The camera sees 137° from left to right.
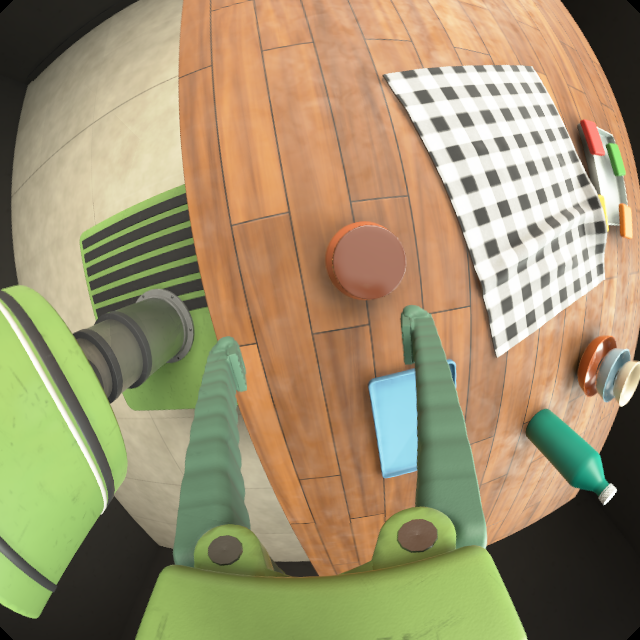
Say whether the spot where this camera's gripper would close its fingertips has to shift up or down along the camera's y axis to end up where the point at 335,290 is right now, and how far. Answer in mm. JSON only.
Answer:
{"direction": "up", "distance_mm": 59}

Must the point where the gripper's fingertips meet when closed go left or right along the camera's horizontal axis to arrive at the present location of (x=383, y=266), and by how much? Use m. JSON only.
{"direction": "right", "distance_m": 0.068}

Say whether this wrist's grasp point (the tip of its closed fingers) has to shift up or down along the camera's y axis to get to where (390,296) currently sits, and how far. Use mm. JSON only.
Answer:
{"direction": "up", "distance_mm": 52}

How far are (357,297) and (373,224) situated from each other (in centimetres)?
8.9

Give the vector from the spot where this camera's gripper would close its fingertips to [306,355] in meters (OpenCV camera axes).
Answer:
(-0.020, 0.030, 0.142)

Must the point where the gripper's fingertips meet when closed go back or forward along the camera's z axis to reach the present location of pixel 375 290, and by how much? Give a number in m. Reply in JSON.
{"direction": "forward", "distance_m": 0.054}

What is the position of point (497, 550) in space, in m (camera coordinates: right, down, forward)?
(1.542, 2.003, 1.320)

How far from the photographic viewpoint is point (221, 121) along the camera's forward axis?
0.937 ft

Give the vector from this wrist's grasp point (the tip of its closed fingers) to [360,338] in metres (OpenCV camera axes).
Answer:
(0.056, 0.006, 0.136)

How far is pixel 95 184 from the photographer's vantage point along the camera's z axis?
3.077ft

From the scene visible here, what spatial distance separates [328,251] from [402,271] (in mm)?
88

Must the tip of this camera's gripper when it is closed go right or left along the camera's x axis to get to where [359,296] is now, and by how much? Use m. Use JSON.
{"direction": "right", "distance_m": 0.042}

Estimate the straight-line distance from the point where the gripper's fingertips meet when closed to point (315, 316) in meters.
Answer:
0.130

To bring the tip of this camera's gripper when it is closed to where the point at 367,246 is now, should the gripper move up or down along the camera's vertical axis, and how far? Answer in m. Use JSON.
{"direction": "up", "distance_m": 0.098}

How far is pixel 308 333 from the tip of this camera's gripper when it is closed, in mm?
134

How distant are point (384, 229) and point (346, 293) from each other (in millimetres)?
89

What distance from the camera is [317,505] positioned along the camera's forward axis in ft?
1.529

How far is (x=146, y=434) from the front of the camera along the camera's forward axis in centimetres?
132.9

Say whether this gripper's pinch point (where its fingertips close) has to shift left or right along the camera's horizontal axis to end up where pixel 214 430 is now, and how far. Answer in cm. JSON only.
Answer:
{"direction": "left", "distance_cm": 4.7}

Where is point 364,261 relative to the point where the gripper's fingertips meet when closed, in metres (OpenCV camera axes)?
(0.047, -0.082, 0.045)
